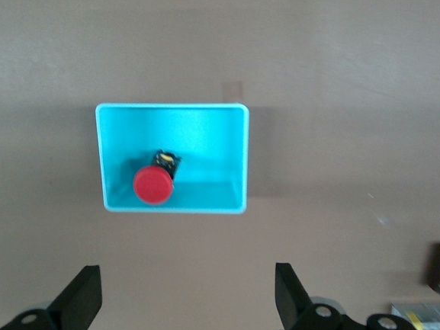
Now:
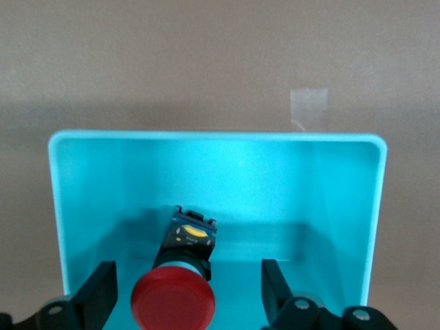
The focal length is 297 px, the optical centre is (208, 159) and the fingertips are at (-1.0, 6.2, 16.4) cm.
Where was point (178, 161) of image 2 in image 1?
[159, 123]
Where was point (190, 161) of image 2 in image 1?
[166, 123]
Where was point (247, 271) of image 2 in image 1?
[199, 186]
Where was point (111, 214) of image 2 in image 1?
[123, 152]
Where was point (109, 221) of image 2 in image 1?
[122, 156]
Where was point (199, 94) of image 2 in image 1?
[170, 85]
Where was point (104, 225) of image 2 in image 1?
[120, 158]
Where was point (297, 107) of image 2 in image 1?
[224, 91]
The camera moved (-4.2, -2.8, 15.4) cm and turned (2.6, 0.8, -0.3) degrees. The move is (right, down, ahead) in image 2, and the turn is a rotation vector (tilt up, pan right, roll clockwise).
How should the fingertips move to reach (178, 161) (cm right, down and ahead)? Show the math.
Same point in image 1: (159, 123)
Lens distortion: small
With the camera's turn undone = (159, 123) rotated by (-2.6, -0.8, 0.3) degrees = (155, 136)
Shift in y = 136 − 161 = -25 px
Pixels from centre = 136 − 159 = -23 px
Depth = (focal length × move down − pixels from centre × move ahead) ÷ shift = (297 × (-2.8) − (-23) × 15.4) ÷ (-25) = (-831.6 − (-354.2)) ÷ (-25) = -477.4 ÷ (-25) = 19.1 cm
Right of the camera = (x − centre x) × depth ÷ focal length = (178 − 208) × 19.1 ÷ 297 = -1.9 cm
Down from the camera = (y − centre y) × depth ÷ focal length = (161 − 159) × 19.1 ÷ 297 = 0.1 cm
From the fingertips = (right, down, depth) − fingertips = (-1.9, 0.1, 19.1) − (-1.0, 6.2, 16.4) = (-0.9, -6.1, 2.7) cm
Between the fingers? no
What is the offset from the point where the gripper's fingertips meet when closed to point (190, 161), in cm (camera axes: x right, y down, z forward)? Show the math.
Same point in image 1: (166, 123)
Lens distortion: small
With the camera's turn undone = (166, 123) rotated by (-2.6, -0.8, 0.3) degrees = (162, 136)
Shift in x = 162 − 190 = -28 px
Pixels from centre = 162 − 208 = -46 px
Depth = (focal length × move right − pixels from centre × move ahead) ÷ shift = (297 × (-4.2) − (-46) × 15.4) ÷ (-28) = (-1247.4 − (-708.4)) ÷ (-28) = -539 ÷ (-28) = 19.2 cm
Right of the camera = (x − centre x) × depth ÷ focal length = (190 − 208) × 19.2 ÷ 297 = -1.2 cm
Down from the camera = (y − centre y) × depth ÷ focal length = (161 − 159) × 19.2 ÷ 297 = 0.1 cm
From the fingertips = (right, down, depth) − fingertips = (-1.2, 0.1, 19.2) − (-1.0, 6.2, 16.4) = (-0.2, -6.1, 2.8) cm
Between the fingers? no
